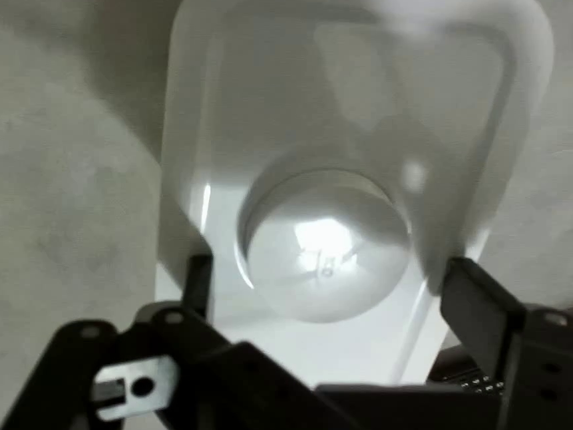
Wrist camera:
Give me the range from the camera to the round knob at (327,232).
15.2 cm

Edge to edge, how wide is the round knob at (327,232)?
5.1 cm

